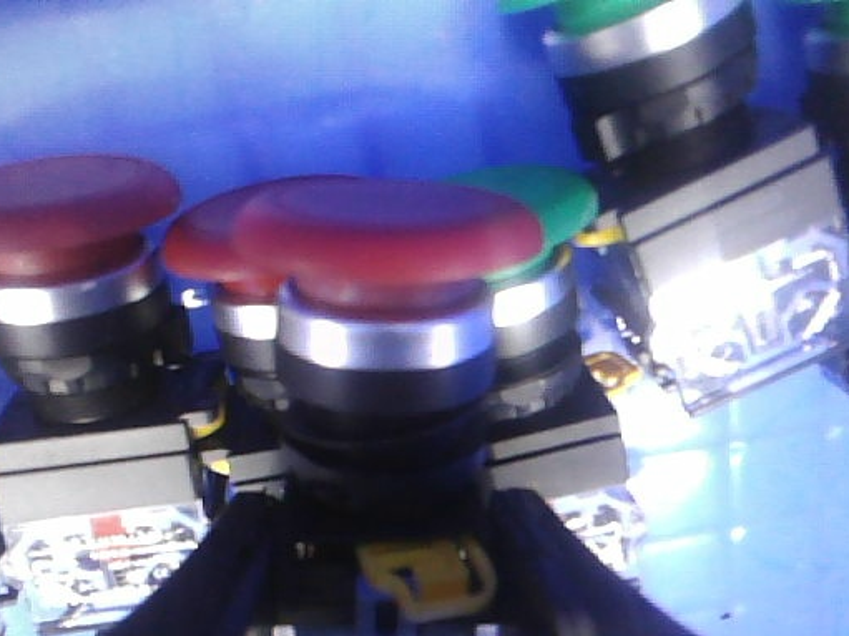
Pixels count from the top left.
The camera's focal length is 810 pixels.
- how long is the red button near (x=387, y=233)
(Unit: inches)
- 1.4 in
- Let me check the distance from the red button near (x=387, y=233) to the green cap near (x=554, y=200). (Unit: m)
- 0.044 m
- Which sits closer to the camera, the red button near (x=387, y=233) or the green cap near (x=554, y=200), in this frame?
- the red button
